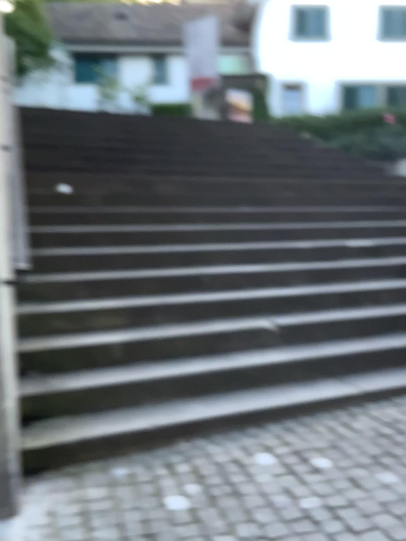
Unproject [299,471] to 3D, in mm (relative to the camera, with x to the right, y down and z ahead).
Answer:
(446, 926, 2846)

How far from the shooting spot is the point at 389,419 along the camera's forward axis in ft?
11.3

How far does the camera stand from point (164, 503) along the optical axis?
257 centimetres

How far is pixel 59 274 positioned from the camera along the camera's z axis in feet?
14.3

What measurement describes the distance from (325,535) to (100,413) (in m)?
1.38

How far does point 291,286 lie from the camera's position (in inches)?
193

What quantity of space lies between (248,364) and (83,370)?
1018 mm

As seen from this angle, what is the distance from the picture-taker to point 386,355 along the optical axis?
4239 millimetres

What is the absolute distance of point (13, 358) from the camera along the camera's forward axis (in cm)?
254

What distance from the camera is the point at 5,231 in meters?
2.49

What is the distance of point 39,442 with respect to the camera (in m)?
2.97

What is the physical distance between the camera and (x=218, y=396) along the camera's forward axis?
3.51 metres

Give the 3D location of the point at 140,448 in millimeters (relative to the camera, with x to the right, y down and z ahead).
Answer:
(-309, 886, 3103)

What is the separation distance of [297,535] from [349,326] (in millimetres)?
2362

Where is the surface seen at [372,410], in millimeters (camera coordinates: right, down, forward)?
(985, 817, 3598)
